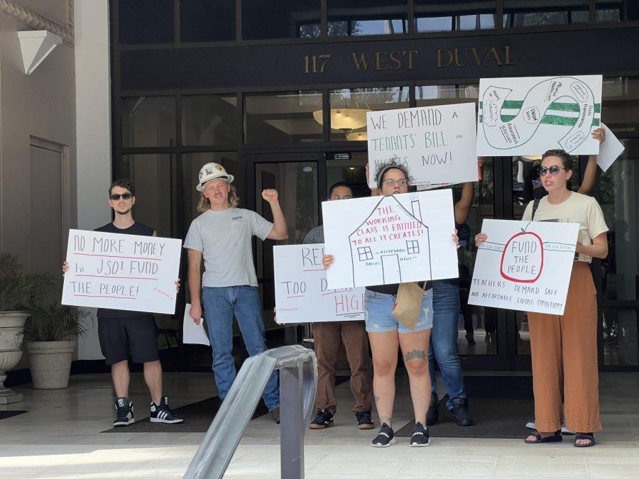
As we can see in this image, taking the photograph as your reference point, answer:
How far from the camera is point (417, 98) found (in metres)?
9.31

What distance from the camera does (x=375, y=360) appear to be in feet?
18.3

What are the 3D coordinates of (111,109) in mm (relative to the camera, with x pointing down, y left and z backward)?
(-1388, 2219, -9992)

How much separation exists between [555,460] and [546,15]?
5319 millimetres

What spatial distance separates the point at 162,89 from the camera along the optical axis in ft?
31.7

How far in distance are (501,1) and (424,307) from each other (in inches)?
188

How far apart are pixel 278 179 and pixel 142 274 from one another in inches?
122

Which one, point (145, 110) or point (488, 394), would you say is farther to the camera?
point (145, 110)

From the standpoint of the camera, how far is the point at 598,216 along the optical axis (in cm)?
549

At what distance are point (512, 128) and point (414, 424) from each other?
205 centimetres

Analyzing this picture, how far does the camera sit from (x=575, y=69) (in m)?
9.02

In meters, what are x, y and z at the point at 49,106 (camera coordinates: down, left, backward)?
(-1.39, 2.81, -9.72)

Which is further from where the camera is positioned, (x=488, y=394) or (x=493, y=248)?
(x=488, y=394)

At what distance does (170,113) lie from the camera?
971cm

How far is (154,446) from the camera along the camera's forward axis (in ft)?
19.3

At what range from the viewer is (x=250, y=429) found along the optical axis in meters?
6.47

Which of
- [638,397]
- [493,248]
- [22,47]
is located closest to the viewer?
[493,248]

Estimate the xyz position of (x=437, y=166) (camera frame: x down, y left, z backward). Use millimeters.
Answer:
(-502, -812, -6426)

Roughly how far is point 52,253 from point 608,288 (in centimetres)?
572

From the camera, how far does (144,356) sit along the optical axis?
674 cm

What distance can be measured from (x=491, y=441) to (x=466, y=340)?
3.54m

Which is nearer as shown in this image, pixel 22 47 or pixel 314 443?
pixel 314 443

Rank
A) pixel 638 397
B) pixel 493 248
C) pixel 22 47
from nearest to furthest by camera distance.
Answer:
1. pixel 493 248
2. pixel 638 397
3. pixel 22 47
